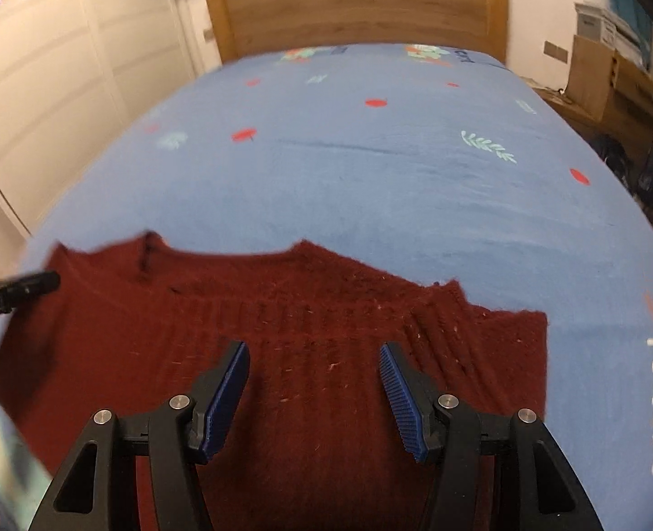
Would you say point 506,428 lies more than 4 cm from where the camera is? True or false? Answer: true
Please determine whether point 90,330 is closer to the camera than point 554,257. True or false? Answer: true
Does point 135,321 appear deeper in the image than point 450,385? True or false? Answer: true
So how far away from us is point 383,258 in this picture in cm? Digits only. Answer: 21.2
